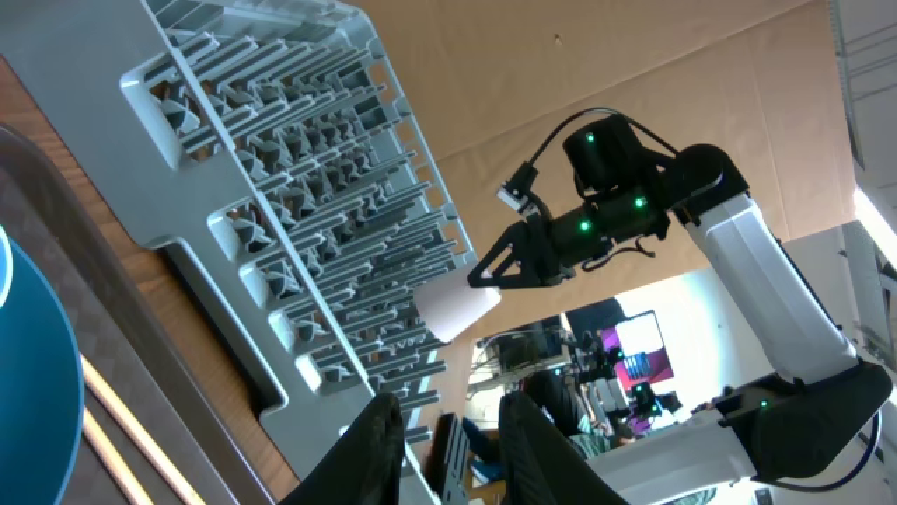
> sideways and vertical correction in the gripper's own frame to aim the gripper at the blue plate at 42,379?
left by 0.18 m, then down by 0.07 m
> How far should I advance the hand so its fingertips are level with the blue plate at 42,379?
approx. 0.09 m
